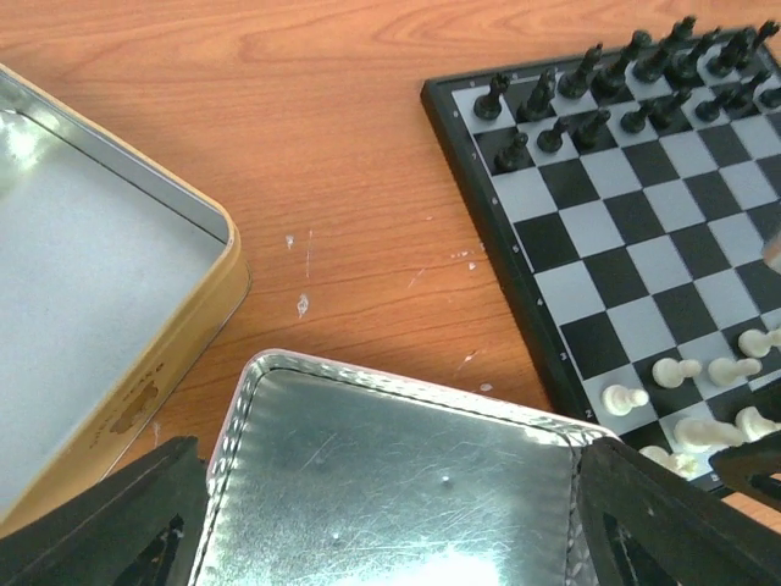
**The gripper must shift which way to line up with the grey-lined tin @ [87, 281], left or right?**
left

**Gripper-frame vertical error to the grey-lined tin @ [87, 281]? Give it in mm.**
26mm down

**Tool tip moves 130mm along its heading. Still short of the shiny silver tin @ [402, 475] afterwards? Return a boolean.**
false

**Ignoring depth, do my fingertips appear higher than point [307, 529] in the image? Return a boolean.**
true

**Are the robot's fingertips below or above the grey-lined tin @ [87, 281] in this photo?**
below

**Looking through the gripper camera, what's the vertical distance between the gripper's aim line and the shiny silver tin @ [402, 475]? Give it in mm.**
108mm down

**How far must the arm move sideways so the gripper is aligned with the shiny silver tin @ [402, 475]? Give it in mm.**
5mm right

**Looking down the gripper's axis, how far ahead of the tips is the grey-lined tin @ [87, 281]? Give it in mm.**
154mm

